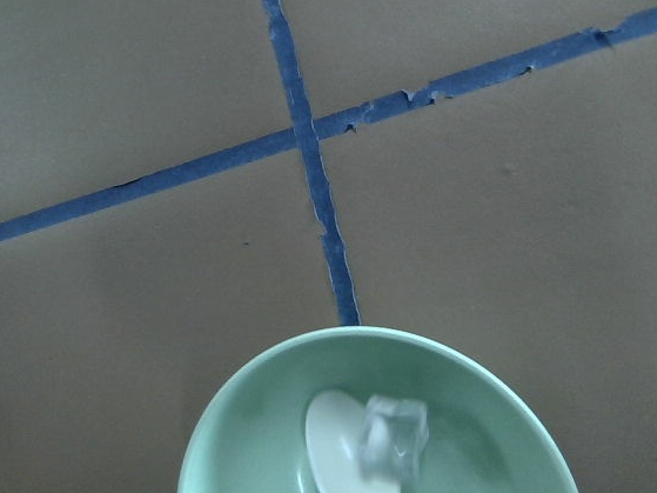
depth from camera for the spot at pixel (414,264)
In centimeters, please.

23.2

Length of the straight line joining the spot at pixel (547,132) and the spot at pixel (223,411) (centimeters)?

16.7

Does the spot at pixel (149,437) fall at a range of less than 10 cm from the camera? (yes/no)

No

